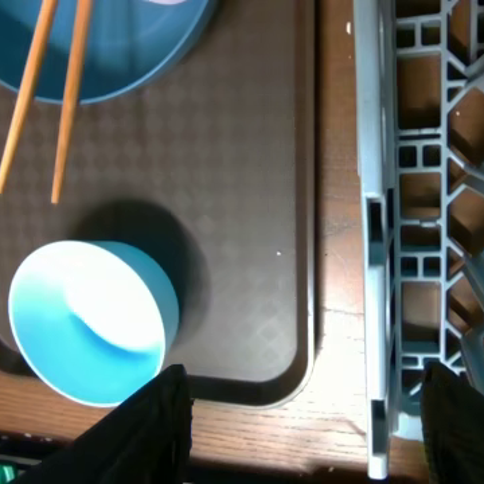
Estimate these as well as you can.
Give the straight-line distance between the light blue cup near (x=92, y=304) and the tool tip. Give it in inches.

roughly 11.5 in

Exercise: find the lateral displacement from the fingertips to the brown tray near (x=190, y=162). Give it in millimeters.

Something like 74 mm to the left.

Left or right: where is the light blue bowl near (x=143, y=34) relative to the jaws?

left

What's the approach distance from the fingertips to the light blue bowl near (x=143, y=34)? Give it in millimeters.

The light blue bowl near (x=143, y=34): 242 mm.

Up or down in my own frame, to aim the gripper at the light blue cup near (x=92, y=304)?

You'd move down.

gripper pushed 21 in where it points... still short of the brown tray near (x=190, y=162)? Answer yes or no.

no

